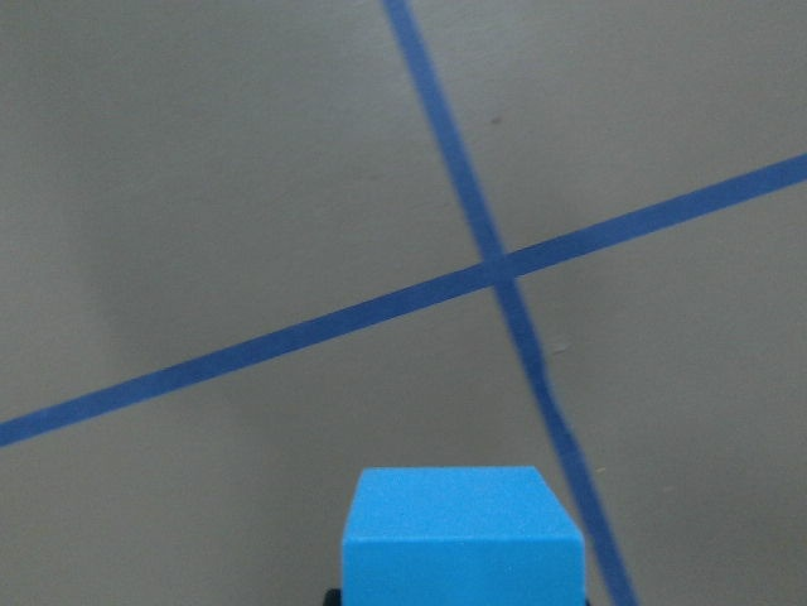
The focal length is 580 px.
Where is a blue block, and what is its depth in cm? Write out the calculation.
Pixel: (438, 535)
Edge pixels: (343, 536), (581, 536)
Size in the image = 581 - 343 = 238 px
Real size ≈ 4.8 cm
Distance from the camera = focal length * real size / size in the image = 580 * 4.8 / 238 = 11.7 cm
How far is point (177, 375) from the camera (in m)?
0.249
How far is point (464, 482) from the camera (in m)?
0.147
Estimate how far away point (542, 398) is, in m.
0.237
